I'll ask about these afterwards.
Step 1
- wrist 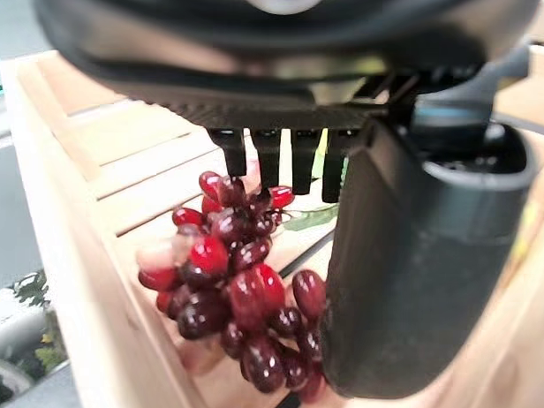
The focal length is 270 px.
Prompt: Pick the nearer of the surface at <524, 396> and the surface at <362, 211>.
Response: surface at <362, 211>

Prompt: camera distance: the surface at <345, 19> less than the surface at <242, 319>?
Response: Yes

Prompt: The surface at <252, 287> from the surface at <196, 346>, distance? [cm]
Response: 6.5

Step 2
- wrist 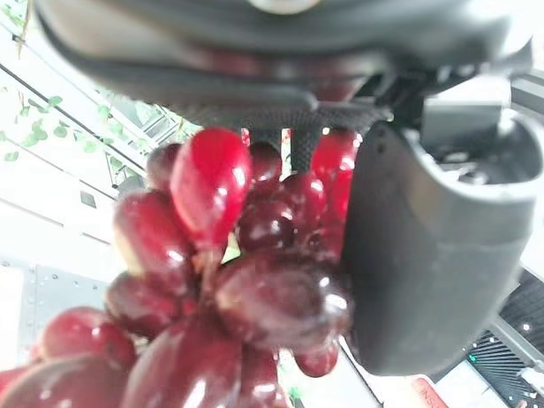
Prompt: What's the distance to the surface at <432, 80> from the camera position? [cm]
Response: 4.6

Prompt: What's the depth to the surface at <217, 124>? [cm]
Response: 8.3

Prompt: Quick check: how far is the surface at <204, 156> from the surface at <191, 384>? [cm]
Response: 4.9

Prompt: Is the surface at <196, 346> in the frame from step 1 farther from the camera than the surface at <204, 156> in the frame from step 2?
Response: Yes

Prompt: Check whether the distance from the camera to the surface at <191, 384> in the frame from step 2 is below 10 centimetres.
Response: Yes

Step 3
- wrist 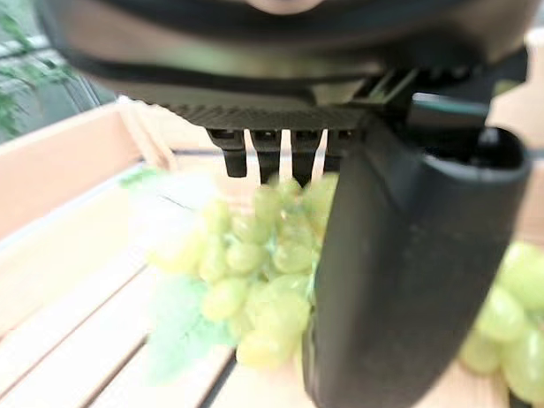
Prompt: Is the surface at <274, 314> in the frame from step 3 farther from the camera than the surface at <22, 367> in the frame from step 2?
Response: Yes

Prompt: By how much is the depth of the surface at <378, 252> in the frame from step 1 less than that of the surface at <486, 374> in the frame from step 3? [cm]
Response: 4.7

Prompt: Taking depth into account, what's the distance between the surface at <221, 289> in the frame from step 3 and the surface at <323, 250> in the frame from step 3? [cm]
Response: 6.2

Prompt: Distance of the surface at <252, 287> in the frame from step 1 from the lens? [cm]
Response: 14.9

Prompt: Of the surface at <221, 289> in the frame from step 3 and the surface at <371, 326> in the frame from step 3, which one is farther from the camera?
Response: surface at <221, 289> in the frame from step 3

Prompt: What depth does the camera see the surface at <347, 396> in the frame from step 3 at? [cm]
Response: 7.5

